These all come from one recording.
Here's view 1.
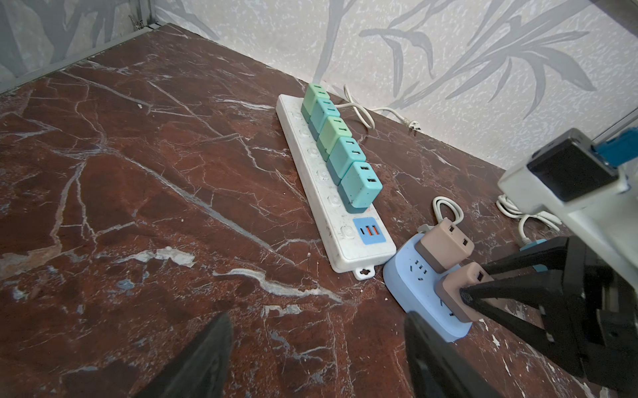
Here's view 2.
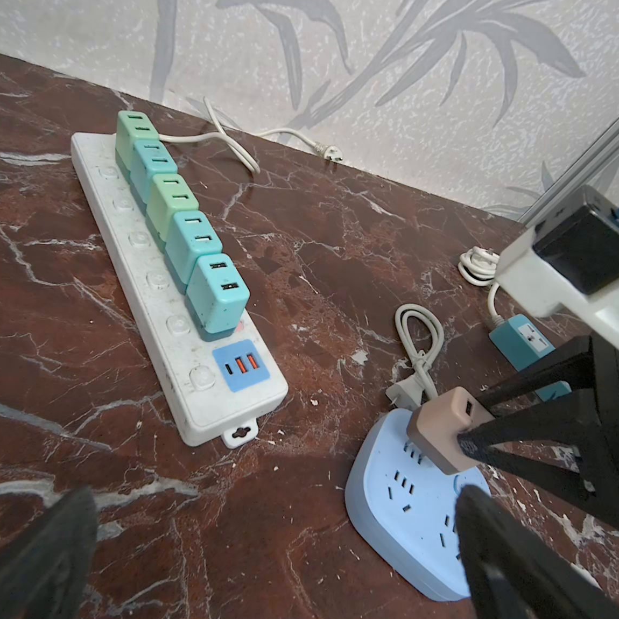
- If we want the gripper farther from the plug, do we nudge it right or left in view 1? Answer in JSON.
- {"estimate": "left"}
